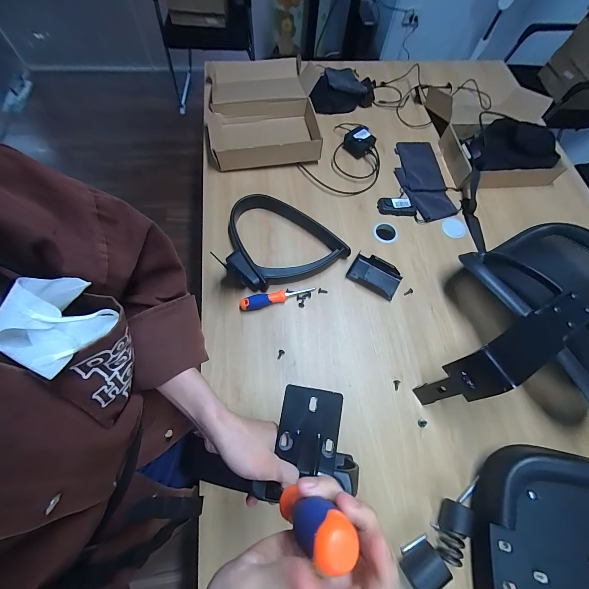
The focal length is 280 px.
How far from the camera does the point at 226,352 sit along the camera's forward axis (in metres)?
0.649

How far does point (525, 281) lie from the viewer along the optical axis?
2.181 feet

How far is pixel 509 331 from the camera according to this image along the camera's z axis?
516mm

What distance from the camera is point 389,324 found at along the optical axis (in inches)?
27.38

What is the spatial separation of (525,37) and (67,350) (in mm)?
2673

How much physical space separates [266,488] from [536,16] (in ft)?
9.145

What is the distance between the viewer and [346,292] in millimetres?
722

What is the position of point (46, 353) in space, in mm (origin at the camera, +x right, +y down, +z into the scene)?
(-174, 41, 199)

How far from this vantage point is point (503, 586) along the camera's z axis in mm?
459

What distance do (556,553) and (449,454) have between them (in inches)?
7.51

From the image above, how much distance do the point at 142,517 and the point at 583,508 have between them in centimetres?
70.0

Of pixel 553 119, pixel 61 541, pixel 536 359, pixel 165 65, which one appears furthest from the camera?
pixel 165 65

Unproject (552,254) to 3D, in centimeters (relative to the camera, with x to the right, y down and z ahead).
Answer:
(66.7, -10.3, 73.7)

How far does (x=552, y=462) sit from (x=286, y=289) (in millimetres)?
601

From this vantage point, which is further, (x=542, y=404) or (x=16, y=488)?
(x=542, y=404)

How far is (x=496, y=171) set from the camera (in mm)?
841

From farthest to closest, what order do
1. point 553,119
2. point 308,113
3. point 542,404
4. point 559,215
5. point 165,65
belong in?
point 165,65 > point 553,119 > point 308,113 > point 559,215 > point 542,404

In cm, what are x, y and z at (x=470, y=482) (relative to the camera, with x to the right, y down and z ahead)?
(34.9, 37.2, 56.5)

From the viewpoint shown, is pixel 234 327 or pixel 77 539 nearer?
pixel 77 539

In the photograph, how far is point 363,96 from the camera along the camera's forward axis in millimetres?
981

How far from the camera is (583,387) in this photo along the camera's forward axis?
1.811 feet

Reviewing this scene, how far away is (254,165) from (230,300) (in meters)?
0.443

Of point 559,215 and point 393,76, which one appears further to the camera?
point 393,76
